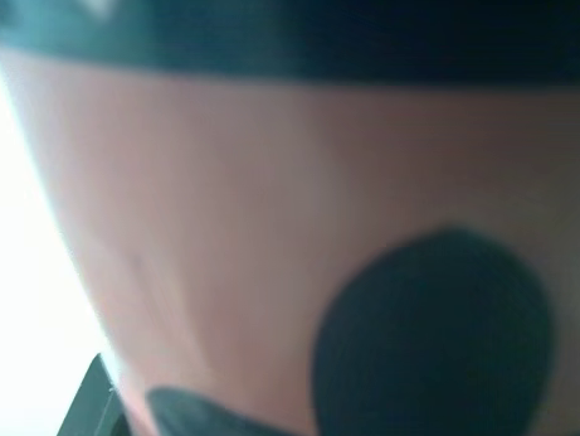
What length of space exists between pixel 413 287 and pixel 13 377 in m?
0.133

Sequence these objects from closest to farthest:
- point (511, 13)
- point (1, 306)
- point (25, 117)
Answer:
point (511, 13), point (25, 117), point (1, 306)

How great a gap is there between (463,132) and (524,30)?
0.40 inches

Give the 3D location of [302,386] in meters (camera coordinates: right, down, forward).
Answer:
(0.002, 0.020, 0.060)

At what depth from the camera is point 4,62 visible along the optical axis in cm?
6.3

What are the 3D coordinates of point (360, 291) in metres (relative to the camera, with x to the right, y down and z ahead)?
(0.008, 0.008, 0.054)

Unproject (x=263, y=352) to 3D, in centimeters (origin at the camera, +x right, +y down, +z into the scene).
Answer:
(-0.3, 1.6, 6.0)

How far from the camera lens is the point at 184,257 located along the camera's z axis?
2.33 inches

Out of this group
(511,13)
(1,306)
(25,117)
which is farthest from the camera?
(1,306)

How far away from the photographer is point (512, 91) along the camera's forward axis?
1.78 inches

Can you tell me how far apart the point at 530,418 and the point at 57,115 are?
6.8 centimetres

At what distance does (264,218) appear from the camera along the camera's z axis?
2.10 inches

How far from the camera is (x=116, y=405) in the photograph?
0.074 meters

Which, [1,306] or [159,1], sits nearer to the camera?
[159,1]

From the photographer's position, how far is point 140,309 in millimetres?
66

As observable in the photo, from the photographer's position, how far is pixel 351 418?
0.195 ft

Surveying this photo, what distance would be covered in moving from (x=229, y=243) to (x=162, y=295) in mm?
14

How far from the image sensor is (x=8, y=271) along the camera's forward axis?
18.3 cm

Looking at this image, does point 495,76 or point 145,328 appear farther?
point 145,328

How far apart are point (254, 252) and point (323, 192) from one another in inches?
0.43

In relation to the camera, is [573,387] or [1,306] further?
[1,306]

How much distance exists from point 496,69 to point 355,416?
0.137ft

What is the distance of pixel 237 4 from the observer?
46 millimetres
